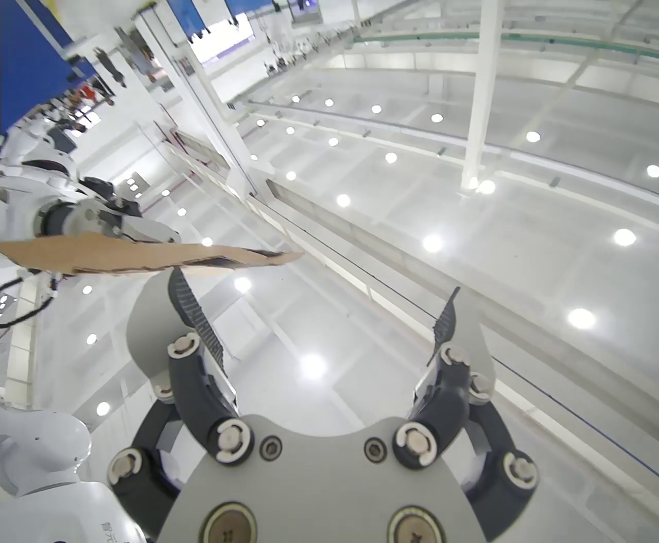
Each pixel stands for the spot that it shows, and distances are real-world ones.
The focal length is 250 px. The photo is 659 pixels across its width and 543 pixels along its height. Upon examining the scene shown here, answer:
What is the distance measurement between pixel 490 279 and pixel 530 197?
1359 millimetres

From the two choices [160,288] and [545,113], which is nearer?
[160,288]

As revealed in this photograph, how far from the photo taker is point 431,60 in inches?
182.56

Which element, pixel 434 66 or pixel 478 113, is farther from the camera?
pixel 434 66

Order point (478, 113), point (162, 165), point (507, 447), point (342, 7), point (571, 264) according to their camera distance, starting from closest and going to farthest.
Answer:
1. point (507, 447)
2. point (478, 113)
3. point (571, 264)
4. point (342, 7)
5. point (162, 165)

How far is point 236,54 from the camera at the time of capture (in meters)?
5.700

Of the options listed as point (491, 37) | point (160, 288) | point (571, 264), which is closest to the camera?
point (160, 288)

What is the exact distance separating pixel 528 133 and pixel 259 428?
207.59 inches

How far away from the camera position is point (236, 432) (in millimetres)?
61

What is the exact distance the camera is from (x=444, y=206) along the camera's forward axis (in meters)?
4.192

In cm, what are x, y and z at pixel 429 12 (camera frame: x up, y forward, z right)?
(569.1, 479.4, 230.9)

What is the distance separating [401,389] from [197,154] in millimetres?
8917

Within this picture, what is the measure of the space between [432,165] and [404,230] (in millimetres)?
1299

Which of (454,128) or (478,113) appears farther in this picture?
(454,128)

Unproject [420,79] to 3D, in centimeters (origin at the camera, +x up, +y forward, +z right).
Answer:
(418.3, 495.5, 208.5)

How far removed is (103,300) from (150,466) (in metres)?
8.414

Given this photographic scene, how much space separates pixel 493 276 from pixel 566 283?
0.871 m

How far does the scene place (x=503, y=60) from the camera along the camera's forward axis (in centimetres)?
394.1

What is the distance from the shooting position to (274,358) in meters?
5.549

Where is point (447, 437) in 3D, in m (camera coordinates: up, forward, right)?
(-0.043, 0.064, 0.034)

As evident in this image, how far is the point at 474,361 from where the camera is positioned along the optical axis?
8.8cm

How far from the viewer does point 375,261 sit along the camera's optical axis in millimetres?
5400

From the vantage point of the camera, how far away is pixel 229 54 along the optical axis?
222.35 inches
